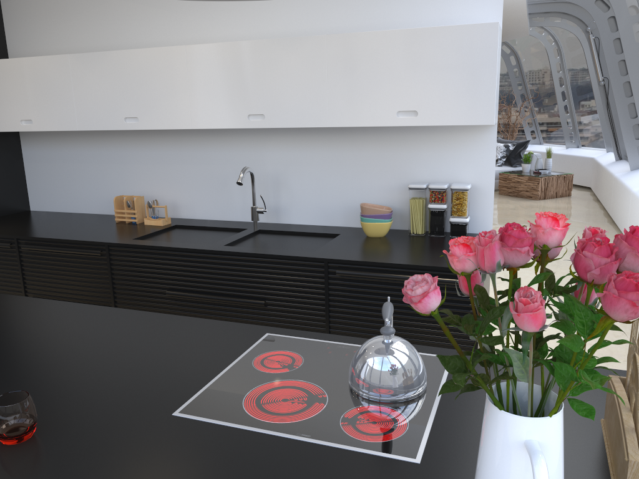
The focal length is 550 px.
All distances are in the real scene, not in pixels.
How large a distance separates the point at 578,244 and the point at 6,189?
4682mm

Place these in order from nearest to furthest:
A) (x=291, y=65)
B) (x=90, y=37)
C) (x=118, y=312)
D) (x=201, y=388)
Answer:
(x=201, y=388), (x=118, y=312), (x=291, y=65), (x=90, y=37)

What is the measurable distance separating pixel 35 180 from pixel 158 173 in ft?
4.03

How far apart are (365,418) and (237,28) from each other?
9.90ft

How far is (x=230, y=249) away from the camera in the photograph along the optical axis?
3148 millimetres

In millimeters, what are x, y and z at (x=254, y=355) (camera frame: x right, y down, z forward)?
(-207, 370, 1760)

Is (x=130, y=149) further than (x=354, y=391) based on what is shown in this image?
Yes

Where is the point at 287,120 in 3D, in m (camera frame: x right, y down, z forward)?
(-0.19, -0.72, 3.33)

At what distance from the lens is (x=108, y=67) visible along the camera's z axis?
145 inches

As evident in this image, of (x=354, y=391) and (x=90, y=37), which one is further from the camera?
(x=90, y=37)

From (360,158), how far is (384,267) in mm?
1004

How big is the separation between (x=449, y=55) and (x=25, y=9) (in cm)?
331

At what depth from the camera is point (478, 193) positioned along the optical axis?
336cm

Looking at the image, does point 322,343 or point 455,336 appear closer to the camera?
point 322,343

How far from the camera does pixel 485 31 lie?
2840 mm

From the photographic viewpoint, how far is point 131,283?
3420mm

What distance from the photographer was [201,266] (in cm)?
321

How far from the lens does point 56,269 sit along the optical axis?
363cm

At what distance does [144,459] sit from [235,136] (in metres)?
2.88

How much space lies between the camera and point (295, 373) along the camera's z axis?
1635 millimetres

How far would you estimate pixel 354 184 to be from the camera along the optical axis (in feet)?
11.9

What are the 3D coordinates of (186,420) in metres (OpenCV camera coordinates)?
(-0.34, 0.46, 1.40)

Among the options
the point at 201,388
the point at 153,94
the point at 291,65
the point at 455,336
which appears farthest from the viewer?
the point at 153,94
